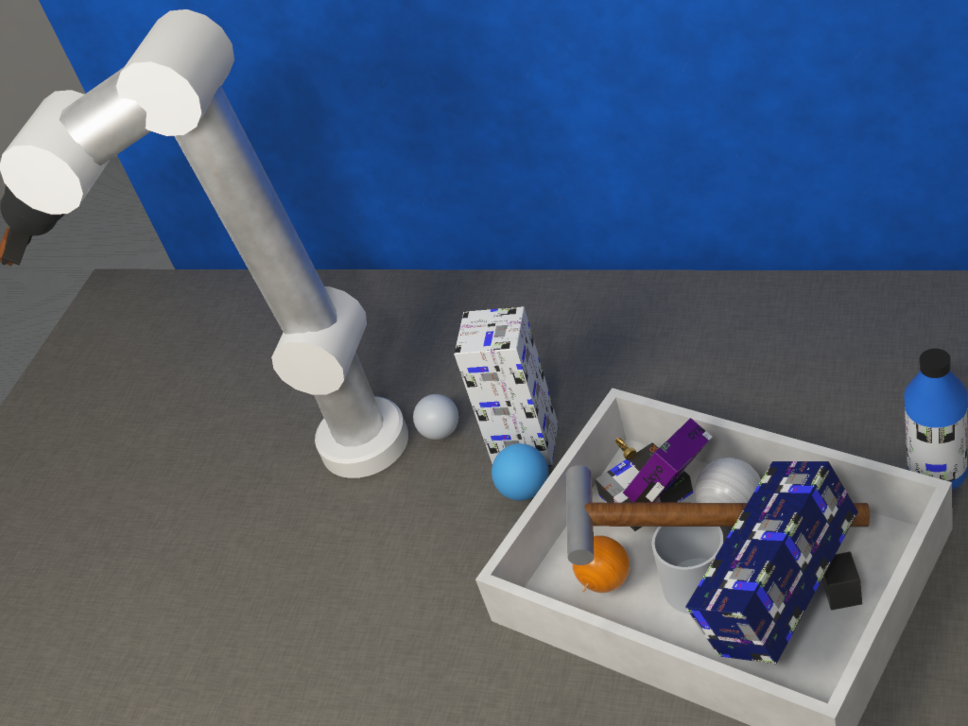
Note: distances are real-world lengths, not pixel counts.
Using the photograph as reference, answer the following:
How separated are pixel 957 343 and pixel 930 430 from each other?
0.252 meters

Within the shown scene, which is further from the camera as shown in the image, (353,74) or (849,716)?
(353,74)

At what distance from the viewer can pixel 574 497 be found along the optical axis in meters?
1.428

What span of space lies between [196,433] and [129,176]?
0.627 m

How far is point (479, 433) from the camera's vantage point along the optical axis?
1.720 meters

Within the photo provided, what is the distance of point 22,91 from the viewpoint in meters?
3.989

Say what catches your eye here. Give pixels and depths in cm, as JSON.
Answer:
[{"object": "bottle", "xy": [937, 420], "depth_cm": 141.4}, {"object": "ball", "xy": [519, 472], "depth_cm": 157.7}]

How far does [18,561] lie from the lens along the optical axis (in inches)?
68.93

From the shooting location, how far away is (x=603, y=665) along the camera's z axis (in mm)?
1430

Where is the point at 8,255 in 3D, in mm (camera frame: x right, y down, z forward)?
(-522, -118, 1515)

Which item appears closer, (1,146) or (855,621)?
(855,621)

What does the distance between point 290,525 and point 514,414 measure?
31.8cm

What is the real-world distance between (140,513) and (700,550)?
726 mm

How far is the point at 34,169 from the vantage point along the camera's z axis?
54.16 inches

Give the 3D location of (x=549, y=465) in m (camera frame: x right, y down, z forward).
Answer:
(0.079, 0.123, 1.650)

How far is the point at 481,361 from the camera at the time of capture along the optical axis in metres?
1.541

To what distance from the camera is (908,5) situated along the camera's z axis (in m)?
1.690

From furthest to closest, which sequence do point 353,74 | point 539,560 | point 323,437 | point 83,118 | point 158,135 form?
1. point 158,135
2. point 353,74
3. point 323,437
4. point 539,560
5. point 83,118
